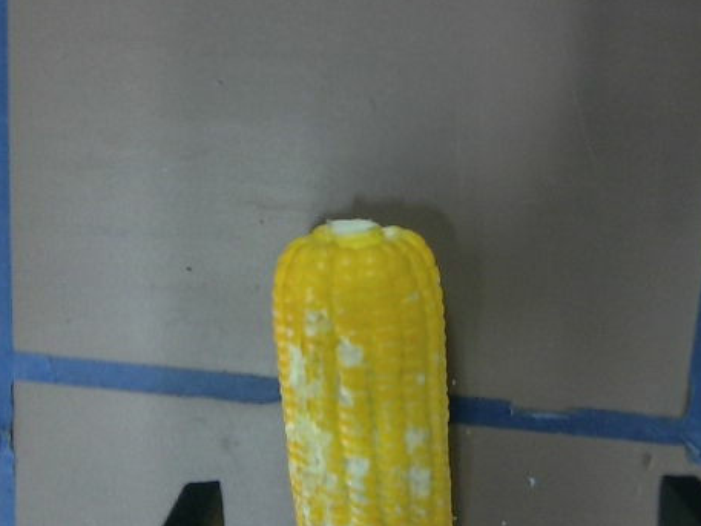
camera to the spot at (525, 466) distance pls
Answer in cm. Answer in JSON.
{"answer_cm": 23.4}
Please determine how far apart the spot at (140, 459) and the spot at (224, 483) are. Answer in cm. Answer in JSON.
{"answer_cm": 3.0}
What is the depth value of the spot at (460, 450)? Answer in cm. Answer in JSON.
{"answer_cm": 23.5}
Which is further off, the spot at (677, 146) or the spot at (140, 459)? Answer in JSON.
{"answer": "spot at (140, 459)"}
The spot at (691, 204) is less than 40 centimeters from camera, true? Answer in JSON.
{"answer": true}
